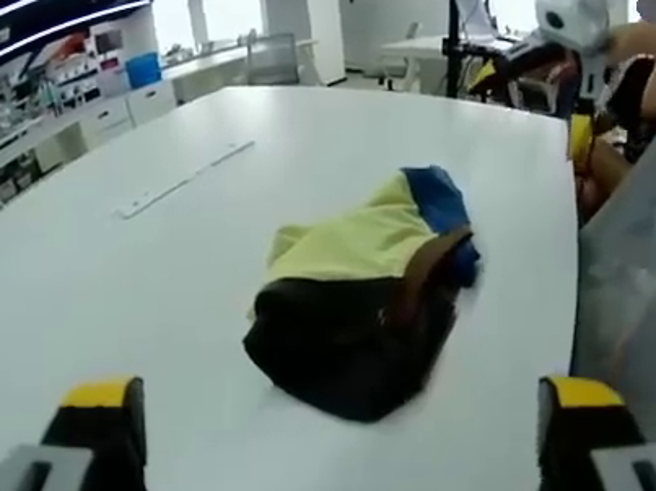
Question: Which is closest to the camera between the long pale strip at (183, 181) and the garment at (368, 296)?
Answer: garment

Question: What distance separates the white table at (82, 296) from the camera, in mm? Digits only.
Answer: 325

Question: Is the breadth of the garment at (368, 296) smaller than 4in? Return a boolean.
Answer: false

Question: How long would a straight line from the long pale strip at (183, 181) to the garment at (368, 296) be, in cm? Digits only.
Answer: 43.9

